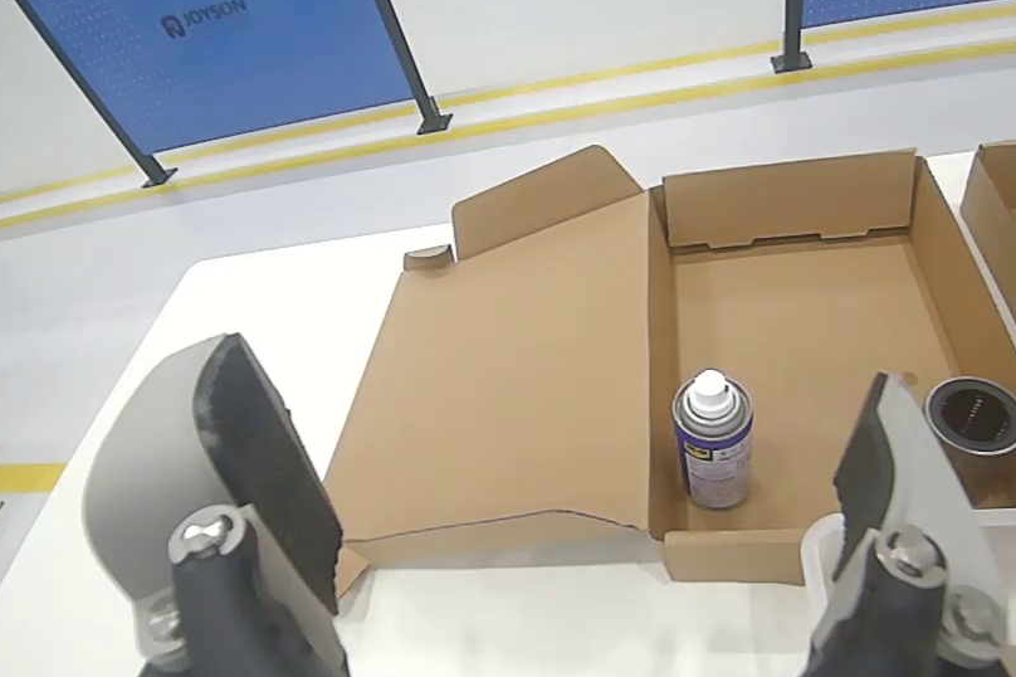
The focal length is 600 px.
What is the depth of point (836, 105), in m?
2.003
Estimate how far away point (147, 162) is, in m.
2.854
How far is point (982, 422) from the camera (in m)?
0.329
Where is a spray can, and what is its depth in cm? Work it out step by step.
Position in the image: (712, 412)
Edge pixels: (677, 439), (750, 439)
Size in pixels = 750 - 677 = 73 px
Real size ≈ 3.9 cm
Depth = focal length · real size / size in pixels = 600 · 3.9 / 73 = 32.1 cm
